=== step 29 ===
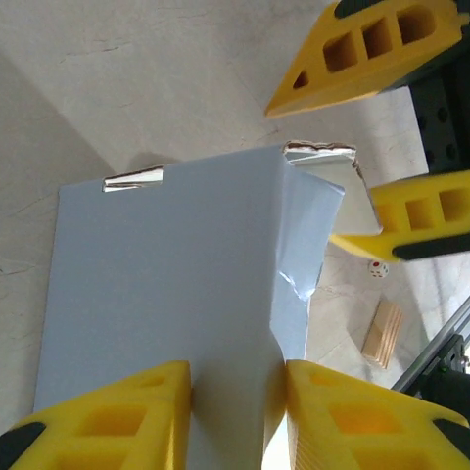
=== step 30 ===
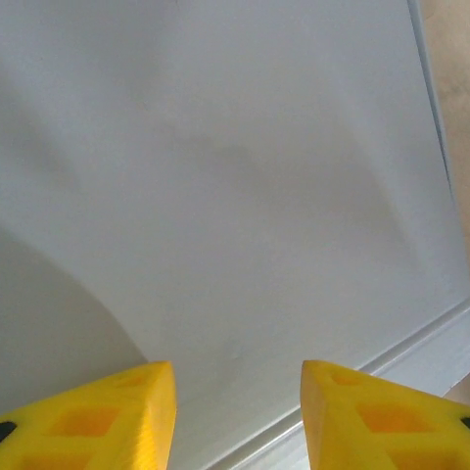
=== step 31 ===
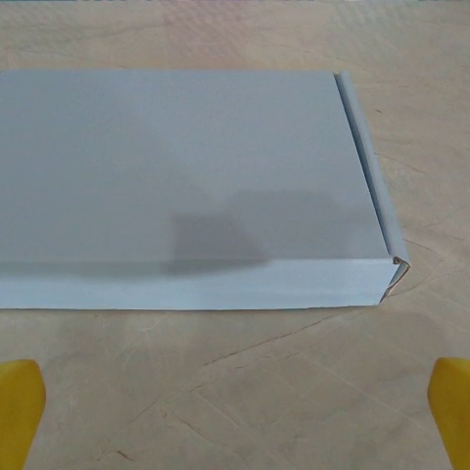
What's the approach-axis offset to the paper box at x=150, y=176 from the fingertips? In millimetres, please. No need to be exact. 91mm
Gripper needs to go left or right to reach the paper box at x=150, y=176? left
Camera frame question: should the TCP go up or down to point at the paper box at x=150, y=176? up
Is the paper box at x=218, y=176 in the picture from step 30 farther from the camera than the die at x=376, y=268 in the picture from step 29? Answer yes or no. no
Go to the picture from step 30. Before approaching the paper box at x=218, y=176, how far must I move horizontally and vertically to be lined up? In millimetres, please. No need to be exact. 5mm to the left and 32mm up
